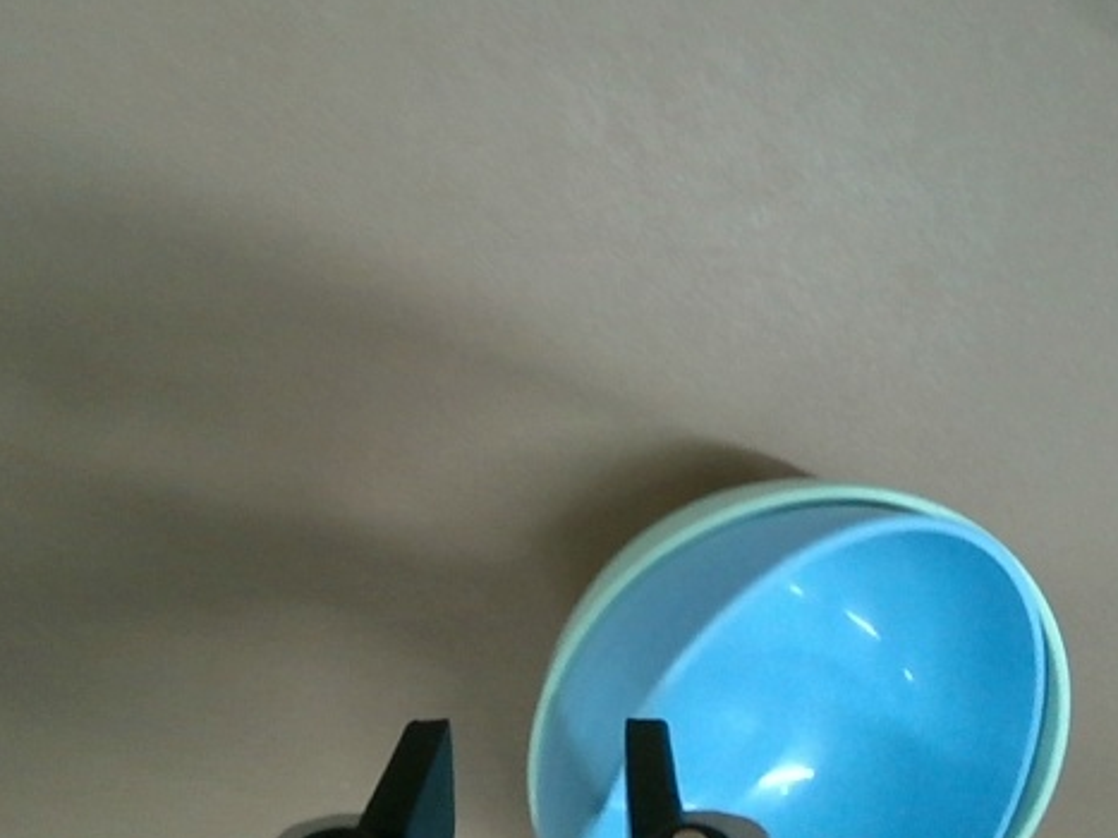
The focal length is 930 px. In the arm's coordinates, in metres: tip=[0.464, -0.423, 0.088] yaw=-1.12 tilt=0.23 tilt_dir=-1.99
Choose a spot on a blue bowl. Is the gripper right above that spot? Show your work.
Blue bowl: at (841, 657)
Where the gripper would land: (507, 565)
Offset right in the image ≈ 0.089 m
Offset up in the image ≈ -0.027 m
Image right, in the arm's axes = (cos(yaw), sin(yaw)) = (cos(-1.12), sin(-1.12)) = (0.436, -0.900)
Image up, in the arm's axes = (-sin(yaw), cos(yaw)) = (0.900, 0.436)
Move = offset right * image right + offset up * image up = 0.089 * (0.436, -0.900) + (-0.027) * (0.900, 0.436) = (0.015, -0.092) m
Target = tip + move = (0.464, -0.423) + (0.015, -0.092) = (0.479, -0.515) m
Distance to move = sqrt(0.015^2 + (-0.092)^2) = 0.093 m
Lined up (within 0.02 m)? 0.093 >= 0.02, so no
